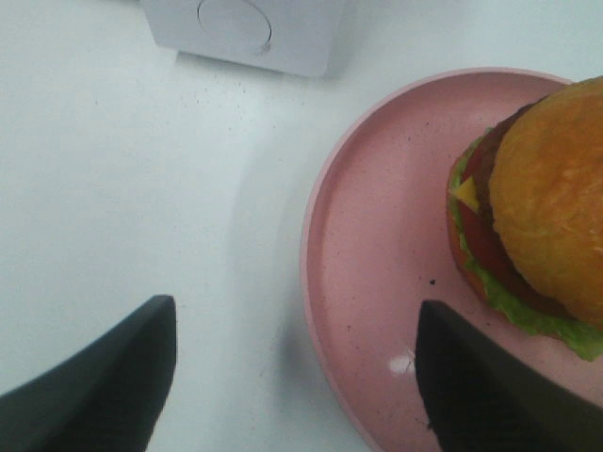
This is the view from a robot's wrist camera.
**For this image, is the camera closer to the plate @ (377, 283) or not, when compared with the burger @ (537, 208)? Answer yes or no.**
no

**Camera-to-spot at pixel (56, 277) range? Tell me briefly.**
About 219 mm.

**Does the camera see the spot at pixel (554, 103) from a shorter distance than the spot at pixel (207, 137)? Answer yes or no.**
yes

